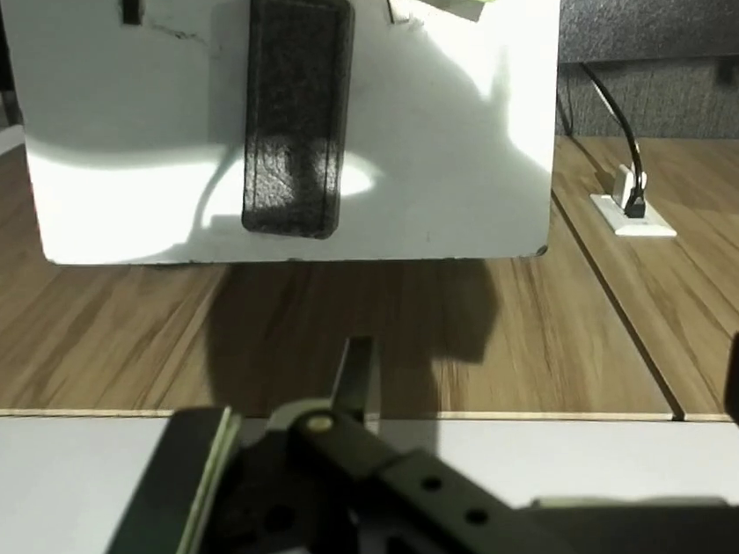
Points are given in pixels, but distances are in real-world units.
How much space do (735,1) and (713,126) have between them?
931mm

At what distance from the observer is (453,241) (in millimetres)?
372

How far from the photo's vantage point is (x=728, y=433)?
484 mm

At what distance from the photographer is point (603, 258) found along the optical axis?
0.764 m

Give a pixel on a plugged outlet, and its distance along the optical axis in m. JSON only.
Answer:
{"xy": [632, 213], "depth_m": 0.879}

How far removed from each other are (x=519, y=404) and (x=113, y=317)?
0.428 m

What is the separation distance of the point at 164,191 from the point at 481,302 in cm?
38.7

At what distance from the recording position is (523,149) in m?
0.355

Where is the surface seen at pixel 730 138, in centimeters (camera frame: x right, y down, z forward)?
(72.5, -28.0, 123.4)

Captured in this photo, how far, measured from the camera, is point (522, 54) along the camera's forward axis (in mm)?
345

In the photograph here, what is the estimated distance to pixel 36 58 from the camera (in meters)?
0.384

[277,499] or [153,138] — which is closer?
[277,499]

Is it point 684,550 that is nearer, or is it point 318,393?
point 684,550

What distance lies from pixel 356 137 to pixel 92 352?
40.0 centimetres

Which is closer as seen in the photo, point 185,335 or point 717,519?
point 717,519

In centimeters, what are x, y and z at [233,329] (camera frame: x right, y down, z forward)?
(-13.5, 5.3, 67.0)

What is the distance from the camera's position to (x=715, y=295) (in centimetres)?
67.2

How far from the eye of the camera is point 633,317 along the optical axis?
639 millimetres

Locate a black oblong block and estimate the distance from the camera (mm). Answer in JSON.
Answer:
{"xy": [296, 105], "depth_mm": 363}

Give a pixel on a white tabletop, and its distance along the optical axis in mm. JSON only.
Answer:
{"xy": [8, 502], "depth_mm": 464}
